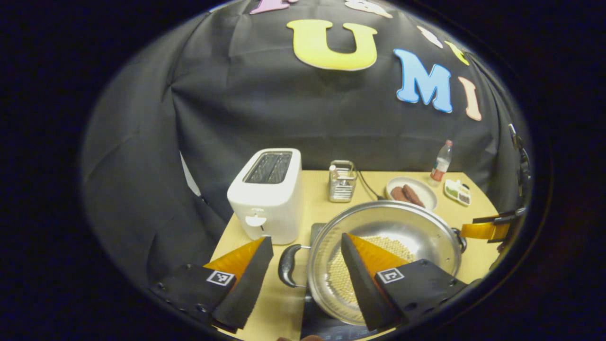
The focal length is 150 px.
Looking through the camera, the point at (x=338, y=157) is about 572 mm away.
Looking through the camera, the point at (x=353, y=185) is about 396 mm away.
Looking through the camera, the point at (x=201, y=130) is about 502 mm away.
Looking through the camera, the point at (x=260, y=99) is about 441 mm away.
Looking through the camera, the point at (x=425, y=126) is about 452 mm away.
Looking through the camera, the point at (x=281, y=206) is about 230 mm away.
